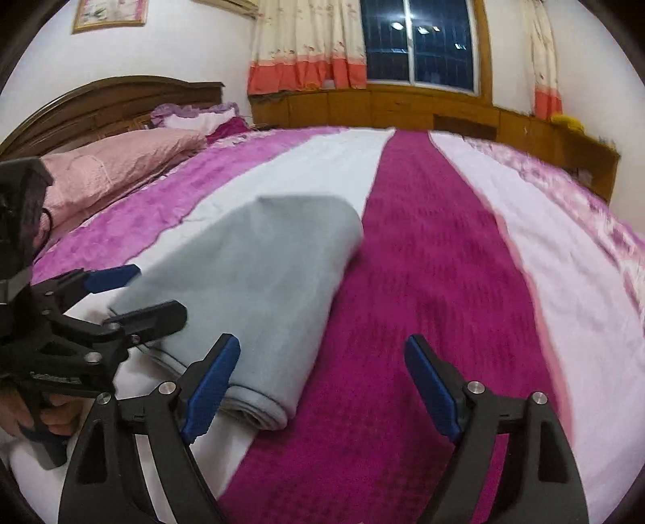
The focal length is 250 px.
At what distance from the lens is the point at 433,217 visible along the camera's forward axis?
0.899 feet

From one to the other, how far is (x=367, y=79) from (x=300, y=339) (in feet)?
9.201

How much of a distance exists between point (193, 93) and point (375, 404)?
2.030 metres

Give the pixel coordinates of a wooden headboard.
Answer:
(109, 105)

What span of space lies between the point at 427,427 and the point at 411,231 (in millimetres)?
199

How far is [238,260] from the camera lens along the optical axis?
17.4 centimetres

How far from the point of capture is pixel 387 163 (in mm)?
499

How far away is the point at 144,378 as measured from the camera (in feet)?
0.427

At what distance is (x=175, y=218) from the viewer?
1.211 ft

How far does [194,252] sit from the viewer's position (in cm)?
17.9

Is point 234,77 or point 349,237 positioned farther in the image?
point 234,77

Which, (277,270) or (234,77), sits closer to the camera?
(277,270)

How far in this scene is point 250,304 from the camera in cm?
13.8

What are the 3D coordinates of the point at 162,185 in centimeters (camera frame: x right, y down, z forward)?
(-44.5, -23.9, 56.0)

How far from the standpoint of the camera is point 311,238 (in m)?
0.181

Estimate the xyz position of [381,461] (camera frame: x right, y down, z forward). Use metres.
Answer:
(0.028, 0.090, 0.090)

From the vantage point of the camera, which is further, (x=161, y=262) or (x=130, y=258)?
(x=130, y=258)

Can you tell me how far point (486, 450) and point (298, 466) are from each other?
8.7cm
